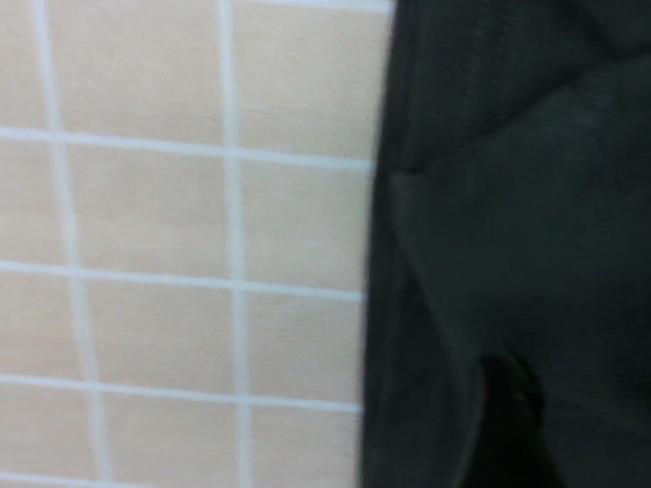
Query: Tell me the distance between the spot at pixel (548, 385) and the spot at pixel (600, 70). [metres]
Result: 0.084 metres
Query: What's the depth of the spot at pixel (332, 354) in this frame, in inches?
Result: 7.3 inches
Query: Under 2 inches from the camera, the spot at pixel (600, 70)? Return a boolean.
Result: False
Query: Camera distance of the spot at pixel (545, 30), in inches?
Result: 5.5 inches
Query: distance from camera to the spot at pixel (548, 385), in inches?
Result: 6.5 inches
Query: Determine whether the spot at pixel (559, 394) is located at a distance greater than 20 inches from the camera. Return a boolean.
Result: False
